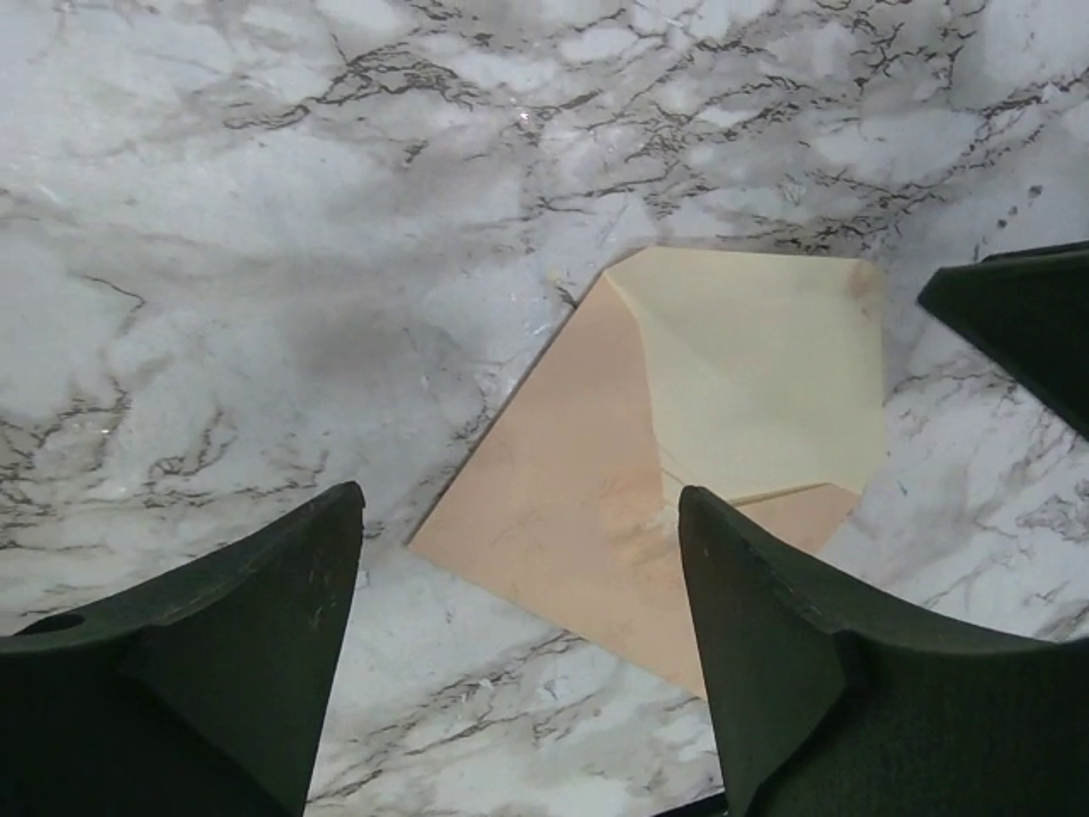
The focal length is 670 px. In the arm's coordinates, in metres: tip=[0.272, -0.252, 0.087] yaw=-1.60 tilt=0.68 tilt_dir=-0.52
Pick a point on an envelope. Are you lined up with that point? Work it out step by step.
Envelope: pixel (720, 373)
Where the gripper would land if lowered vertically: (448, 415)
Gap right in the picture ≈ 0.101 m
Gap up in the picture ≈ 0.007 m
Picture right, in the arm's axes = (cos(yaw), sin(yaw)) = (cos(-1.60), sin(-1.60)) = (-0.029, -1.000)
Picture up, in the arm's axes = (-sin(yaw), cos(yaw)) = (1.000, -0.029)
Move = gap right · picture right + gap up · picture up = 0.101 · (-0.029, -1.000) + 0.007 · (1.000, -0.029) = (0.004, -0.101) m
Target = tip + move = (0.272, -0.252) + (0.004, -0.101) = (0.276, -0.353) m
Length of the move = √(0.004² + (-0.101)²) = 0.101 m
Lined up (within 0.02 m)? 0.101 ≥ 0.02, so no
